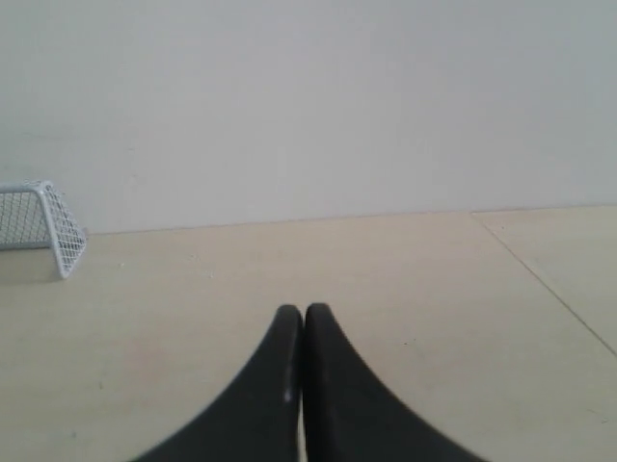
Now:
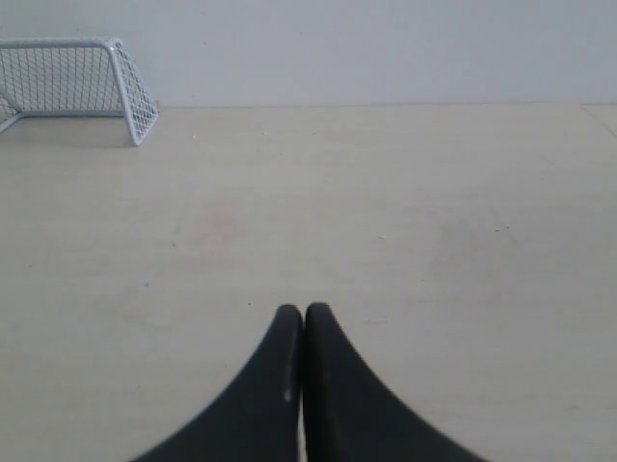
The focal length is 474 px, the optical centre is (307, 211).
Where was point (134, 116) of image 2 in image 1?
[62, 251]
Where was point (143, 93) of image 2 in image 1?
[71, 227]
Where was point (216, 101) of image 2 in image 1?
[145, 226]
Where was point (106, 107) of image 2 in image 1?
[32, 239]
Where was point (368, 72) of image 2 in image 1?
[287, 195]
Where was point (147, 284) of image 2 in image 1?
[74, 434]
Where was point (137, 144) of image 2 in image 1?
[64, 278]
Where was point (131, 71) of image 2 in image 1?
[60, 210]
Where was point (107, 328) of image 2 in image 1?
out of view
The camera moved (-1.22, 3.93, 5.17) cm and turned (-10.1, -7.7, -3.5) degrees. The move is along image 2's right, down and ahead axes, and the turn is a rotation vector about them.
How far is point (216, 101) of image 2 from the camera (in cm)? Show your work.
In image 1: (145, 226)
Lens distortion: small
Corrected for the turn = (145, 226) rotated by (10.1, 7.7, 3.5) degrees = (214, 135)
Disparity in y = 135 - 101 = 34 px
Pixels from centre = 135 - 211 = -76 px
Depth = (focal length * move down - pixels from centre * move ahead) / disparity = (474 * 3.93 - (-76) * 5.17) / 34 = (1862.82 - (-392.92)) / 34 = 2255.74 / 34 = 66.3 cm
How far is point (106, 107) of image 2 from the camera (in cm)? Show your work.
In image 1: (32, 239)
Lens distortion: small
Corrected for the turn = (32, 239) rotated by (10.1, 7.7, 3.5) degrees = (111, 142)
Disparity in y = 142 - 107 = 35 px
Pixels from centre = 142 - 211 = -69 px
Depth = (focal length * move down - pixels from centre * move ahead) / disparity = (474 * 3.93 - (-69) * 5.17) / 35 = (1862.82 - (-356.73)) / 35 = 2219.55 / 35 = 63.4 cm
